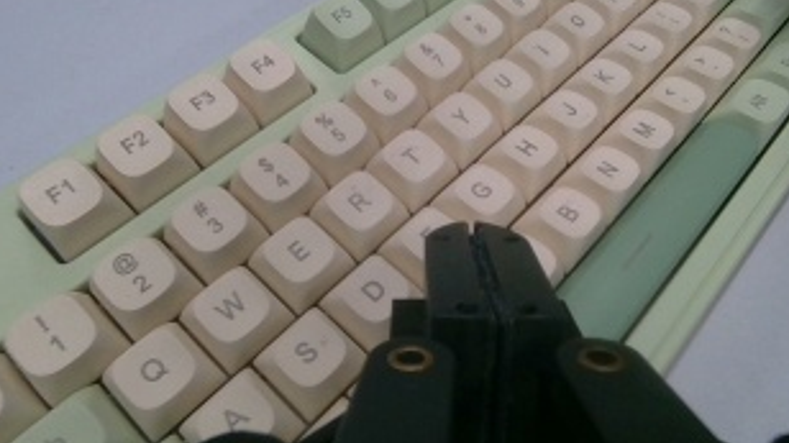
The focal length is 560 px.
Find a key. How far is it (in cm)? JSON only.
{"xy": [75, 211], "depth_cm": 12.2}
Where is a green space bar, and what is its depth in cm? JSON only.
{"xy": [613, 282], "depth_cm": 12.8}
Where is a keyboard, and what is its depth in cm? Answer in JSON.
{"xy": [580, 88], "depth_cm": 16.0}
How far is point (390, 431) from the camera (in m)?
0.060
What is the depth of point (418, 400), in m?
0.064
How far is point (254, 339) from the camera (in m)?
0.116
